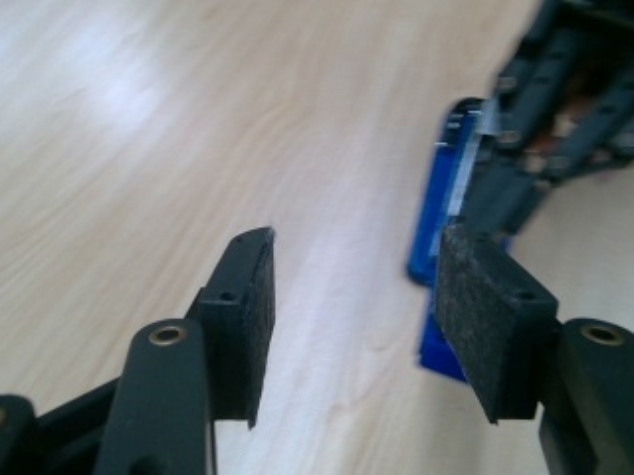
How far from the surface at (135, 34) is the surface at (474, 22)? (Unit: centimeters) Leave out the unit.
27.8
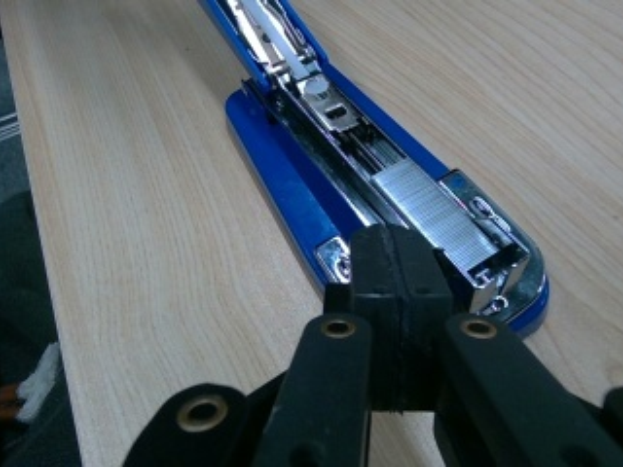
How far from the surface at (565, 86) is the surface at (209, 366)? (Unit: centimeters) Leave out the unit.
17.0
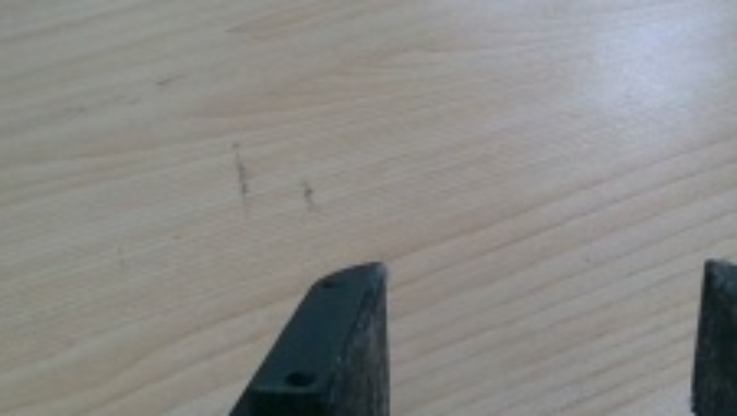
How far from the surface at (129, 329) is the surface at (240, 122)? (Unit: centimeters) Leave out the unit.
9.5
